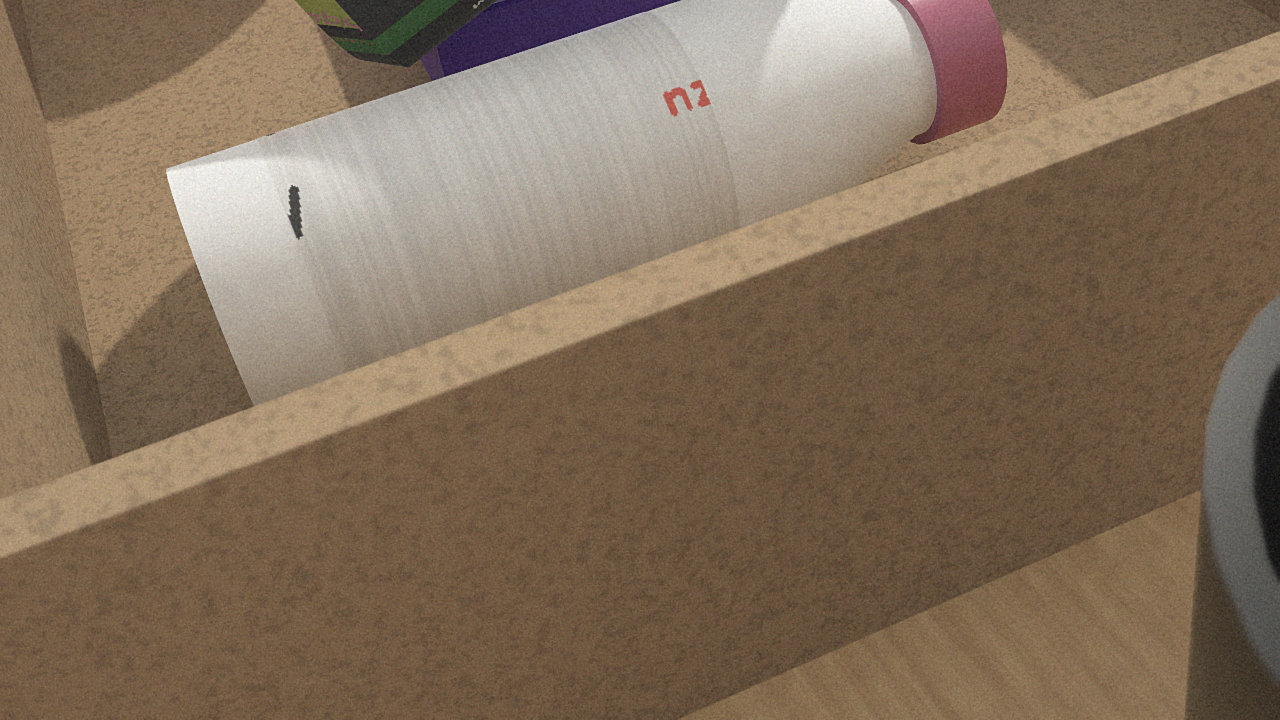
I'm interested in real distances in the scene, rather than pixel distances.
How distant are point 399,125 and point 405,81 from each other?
0.10 meters

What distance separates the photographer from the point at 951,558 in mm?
202

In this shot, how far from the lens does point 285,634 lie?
0.516ft

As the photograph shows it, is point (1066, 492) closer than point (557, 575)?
No

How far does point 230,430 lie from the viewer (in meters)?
0.14

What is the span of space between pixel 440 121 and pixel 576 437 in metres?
0.09

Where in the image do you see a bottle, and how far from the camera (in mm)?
(564,169), 224 mm

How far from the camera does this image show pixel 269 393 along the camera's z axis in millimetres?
221

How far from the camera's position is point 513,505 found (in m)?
0.16

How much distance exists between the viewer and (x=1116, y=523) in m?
0.21

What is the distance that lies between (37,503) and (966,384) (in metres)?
0.11

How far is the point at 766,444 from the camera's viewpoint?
169 mm

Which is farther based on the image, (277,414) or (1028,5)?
(1028,5)

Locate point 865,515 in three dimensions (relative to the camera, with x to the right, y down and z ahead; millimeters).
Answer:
(29, 20, 187)

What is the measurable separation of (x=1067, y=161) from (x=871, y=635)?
79 mm

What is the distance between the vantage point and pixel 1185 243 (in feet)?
0.58

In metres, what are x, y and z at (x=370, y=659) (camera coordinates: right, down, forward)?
(-0.031, 0.035, 0.166)

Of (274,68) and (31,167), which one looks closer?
(31,167)
